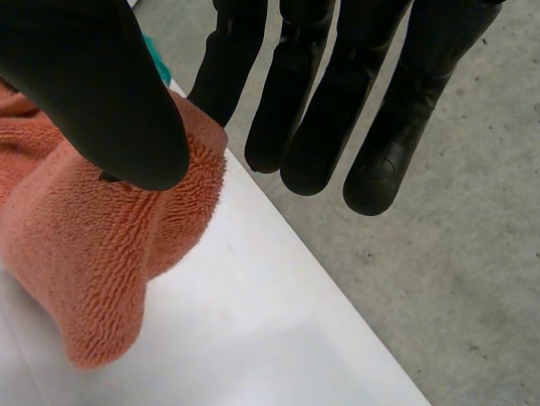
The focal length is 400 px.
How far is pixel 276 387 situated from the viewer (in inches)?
14.26

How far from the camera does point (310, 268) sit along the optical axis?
655 mm

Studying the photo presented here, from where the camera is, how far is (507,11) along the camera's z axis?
0.60 metres

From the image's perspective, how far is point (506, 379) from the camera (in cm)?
58.5

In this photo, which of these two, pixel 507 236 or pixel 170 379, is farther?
pixel 507 236

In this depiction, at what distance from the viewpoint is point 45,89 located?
0.06 metres

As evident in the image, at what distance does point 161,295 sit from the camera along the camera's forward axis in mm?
335

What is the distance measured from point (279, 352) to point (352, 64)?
34.2 cm

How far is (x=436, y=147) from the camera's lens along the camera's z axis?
637 mm

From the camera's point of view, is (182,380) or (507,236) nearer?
(182,380)

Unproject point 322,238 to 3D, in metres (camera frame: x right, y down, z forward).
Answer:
(0.093, 0.064, 0.713)

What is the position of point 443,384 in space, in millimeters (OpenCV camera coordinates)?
(267, 280, 621)

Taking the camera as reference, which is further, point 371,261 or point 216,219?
point 371,261

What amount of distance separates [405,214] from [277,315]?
0.31m

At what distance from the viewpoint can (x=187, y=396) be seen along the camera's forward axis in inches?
11.04

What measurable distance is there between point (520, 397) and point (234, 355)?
0.47 metres

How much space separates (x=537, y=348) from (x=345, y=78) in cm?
61.3
